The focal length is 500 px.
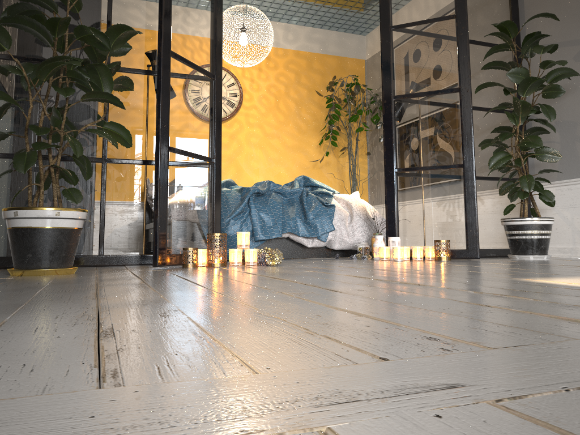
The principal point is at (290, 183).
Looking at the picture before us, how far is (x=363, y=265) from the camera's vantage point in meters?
2.81

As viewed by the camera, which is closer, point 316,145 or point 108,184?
point 108,184

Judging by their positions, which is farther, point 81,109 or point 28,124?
point 81,109

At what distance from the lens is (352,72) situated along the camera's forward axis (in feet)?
22.4

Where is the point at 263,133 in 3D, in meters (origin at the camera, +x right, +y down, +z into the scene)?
(-0.33, -0.62, 6.27)

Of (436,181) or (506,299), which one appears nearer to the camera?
(506,299)

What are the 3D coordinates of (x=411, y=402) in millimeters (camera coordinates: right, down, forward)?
(104, 189, 431)

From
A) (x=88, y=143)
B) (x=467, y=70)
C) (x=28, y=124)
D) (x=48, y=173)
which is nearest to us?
(x=28, y=124)

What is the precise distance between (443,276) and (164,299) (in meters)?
1.19

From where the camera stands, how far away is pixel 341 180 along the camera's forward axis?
6.60 meters

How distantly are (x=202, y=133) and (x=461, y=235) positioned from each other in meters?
1.91

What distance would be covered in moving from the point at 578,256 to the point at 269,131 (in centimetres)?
372

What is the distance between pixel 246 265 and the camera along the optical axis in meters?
2.91

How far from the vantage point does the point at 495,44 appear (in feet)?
14.0

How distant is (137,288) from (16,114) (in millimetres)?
1913

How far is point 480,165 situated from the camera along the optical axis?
13.4 ft

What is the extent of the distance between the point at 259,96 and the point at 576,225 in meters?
3.85

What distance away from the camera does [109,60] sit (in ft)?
10.2

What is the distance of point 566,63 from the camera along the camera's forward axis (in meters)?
3.17

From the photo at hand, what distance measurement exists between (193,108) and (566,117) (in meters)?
2.88

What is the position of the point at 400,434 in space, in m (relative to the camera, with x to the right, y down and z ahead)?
(0.08, 0.18, 0.36)

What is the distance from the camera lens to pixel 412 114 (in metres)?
3.73

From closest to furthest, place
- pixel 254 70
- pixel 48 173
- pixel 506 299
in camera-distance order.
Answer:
pixel 506 299 < pixel 48 173 < pixel 254 70
